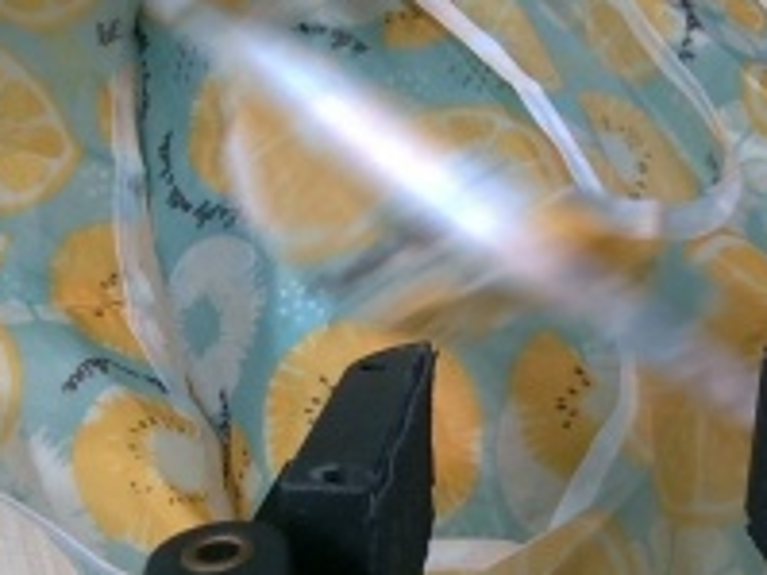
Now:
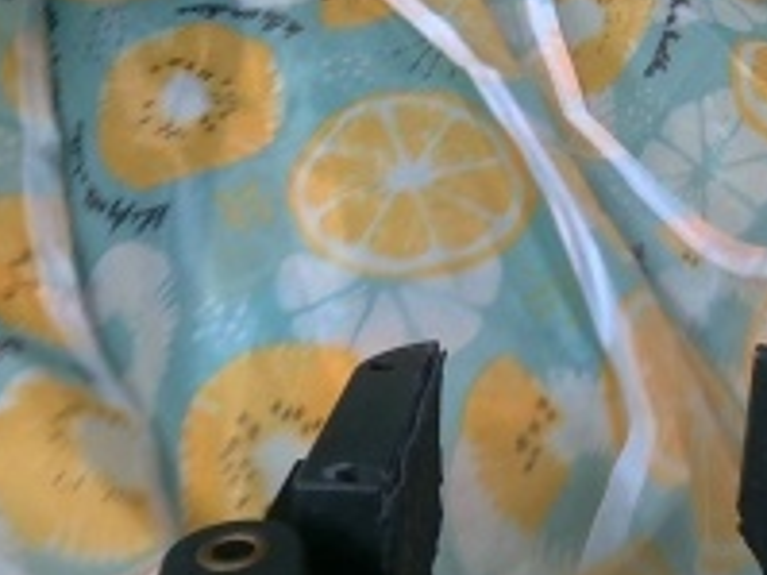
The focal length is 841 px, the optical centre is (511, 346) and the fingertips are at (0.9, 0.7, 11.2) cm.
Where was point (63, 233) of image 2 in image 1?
[146, 252]
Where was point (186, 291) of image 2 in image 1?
[265, 278]
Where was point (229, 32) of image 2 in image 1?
[301, 47]
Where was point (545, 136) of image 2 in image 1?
[582, 139]
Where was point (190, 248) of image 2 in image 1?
[269, 242]
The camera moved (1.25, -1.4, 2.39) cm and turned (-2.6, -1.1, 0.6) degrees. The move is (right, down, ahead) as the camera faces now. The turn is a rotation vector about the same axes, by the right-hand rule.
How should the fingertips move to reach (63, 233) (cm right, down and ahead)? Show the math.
Match in image 1: (146, 252)
Lens distortion: small
Corrected for the turn = (146, 252) rotated by (2.6, 1.1, -0.6) degrees = (162, 218)
Parallax in x = 162 - 63 = 99 px
Pixels from centre = 162 - 511 = -349 px
Depth = (focal length · move right - pixels from centre · move ahead) / parallax = (841 · 1.25 - (-349) · 2.39) / 99 = (1051.25 - (-834.11)) / 99 = 1885.36 / 99 = 19.0 cm
Right of the camera = (x - centre x) · depth / focal length = (63 - 511) · 19.0 / 841 = -10.1 cm
Down from the camera = (y - centre y) · depth / focal length = (233 - 346) · 19.0 / 841 = -2.6 cm
From the fingertips = (right, down, depth) - fingertips = (-10.1, -2.6, 19.0) - (0.9, 0.7, 11.2) = (-11.0, -3.3, 7.8) cm
Between the fingers? no
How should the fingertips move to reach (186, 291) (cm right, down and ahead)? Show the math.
Match in image 1: (265, 278)
Lens distortion: small
Corrected for the turn = (265, 278) rotated by (2.6, 1.1, -0.6) degrees = (280, 242)
Parallax in x = 280 - 186 = 94 px
Pixels from centre = 280 - 511 = -231 px
Depth = (focal length · move right - pixels from centre · move ahead) / parallax = (841 · 1.25 - (-231) · 2.39) / 94 = (1051.25 - (-552.09)) / 94 = 1603.34 / 94 = 17.1 cm
Right of the camera = (x - centre x) · depth / focal length = (186 - 511) · 17.1 / 841 = -6.6 cm
Down from the camera = (y - centre y) · depth / focal length = (291 - 346) · 17.1 / 841 = -1.1 cm
From the fingertips = (right, down, depth) - fingertips = (-6.6, -1.1, 17.1) - (0.9, 0.7, 11.2) = (-7.5, -1.8, 5.9) cm
Between the fingers? no
